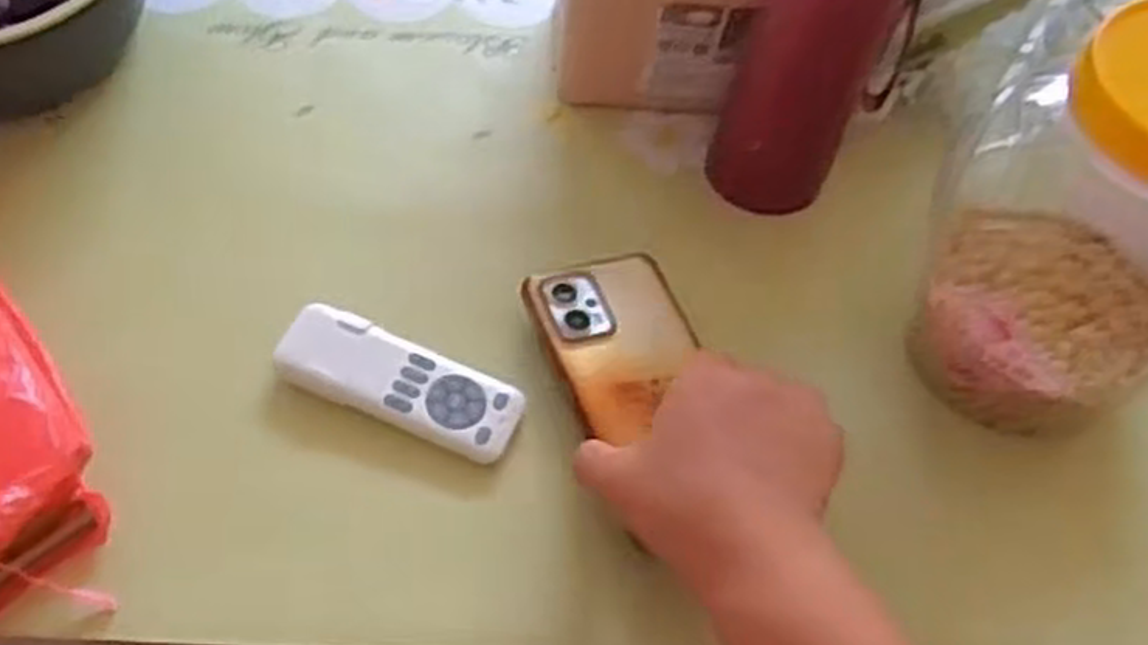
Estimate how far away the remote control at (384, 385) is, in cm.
58.1
